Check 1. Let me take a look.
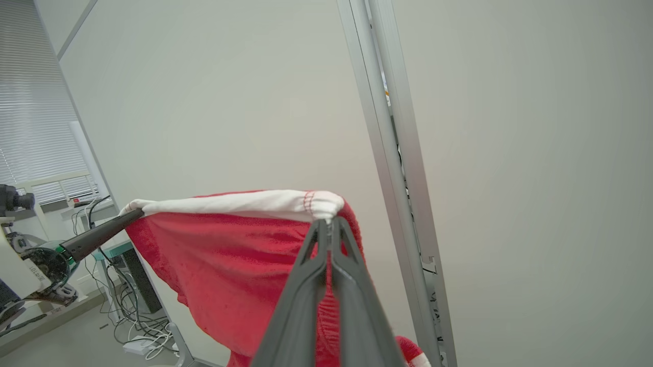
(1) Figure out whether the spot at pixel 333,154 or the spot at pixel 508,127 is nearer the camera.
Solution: The spot at pixel 508,127
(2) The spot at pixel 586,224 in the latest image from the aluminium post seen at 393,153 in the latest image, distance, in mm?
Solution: Around 258 mm
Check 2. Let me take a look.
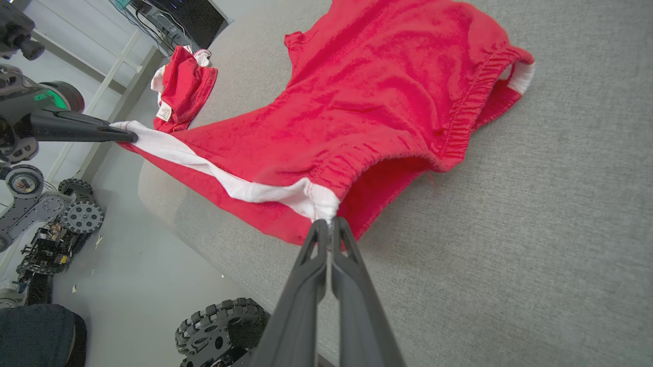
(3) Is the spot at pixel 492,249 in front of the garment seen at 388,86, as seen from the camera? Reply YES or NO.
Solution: YES
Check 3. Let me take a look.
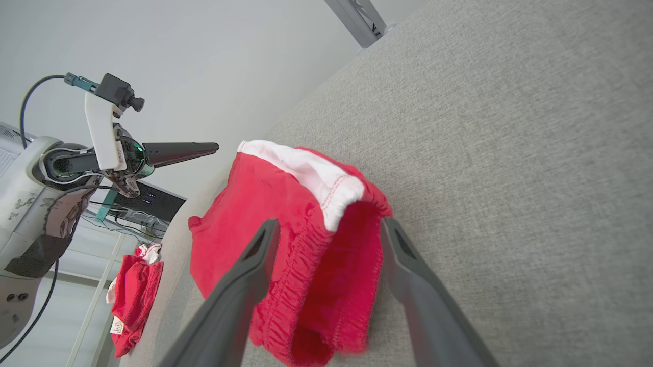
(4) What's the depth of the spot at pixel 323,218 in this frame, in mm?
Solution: Around 103 mm
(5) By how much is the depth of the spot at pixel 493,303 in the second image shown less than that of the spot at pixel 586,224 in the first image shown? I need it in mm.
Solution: 161 mm
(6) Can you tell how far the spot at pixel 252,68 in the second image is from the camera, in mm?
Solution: Around 393 mm
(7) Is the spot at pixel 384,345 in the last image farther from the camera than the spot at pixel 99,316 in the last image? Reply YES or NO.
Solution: NO
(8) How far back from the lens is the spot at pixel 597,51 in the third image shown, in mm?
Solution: Around 116 mm
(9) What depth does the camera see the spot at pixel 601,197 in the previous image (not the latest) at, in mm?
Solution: Around 130 mm
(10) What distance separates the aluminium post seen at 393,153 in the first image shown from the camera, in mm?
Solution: Around 398 mm
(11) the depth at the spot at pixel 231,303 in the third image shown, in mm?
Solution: Around 67 mm
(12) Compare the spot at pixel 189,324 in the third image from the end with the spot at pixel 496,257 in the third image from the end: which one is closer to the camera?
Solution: The spot at pixel 496,257 in the third image from the end
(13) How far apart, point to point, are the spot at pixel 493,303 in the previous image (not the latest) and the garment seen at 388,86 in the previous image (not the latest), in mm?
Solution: Around 167 mm
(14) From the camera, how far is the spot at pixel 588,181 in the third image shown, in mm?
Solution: Around 96 mm
